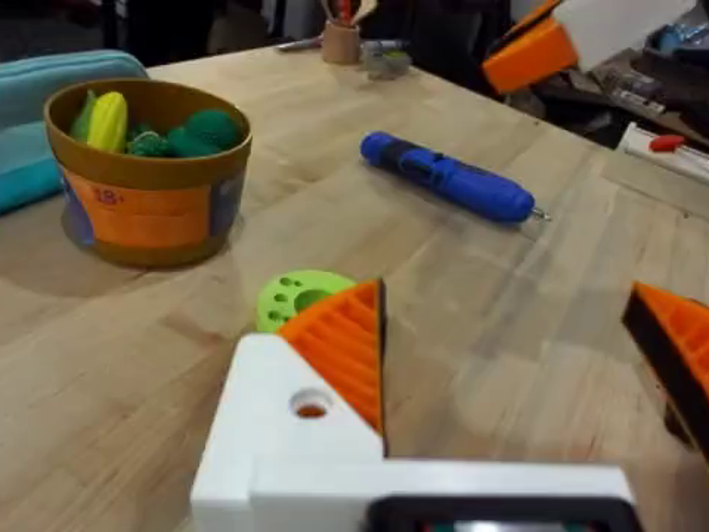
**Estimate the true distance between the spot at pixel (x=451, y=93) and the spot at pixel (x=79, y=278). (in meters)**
~0.711 m

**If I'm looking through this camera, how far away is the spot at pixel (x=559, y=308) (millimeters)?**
~487 mm

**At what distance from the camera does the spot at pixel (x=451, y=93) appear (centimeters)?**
~92.3 cm

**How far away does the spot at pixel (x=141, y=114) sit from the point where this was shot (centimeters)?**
~45.0 cm

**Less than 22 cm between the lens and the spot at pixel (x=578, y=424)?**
no

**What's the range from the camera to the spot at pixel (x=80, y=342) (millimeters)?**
~350 mm

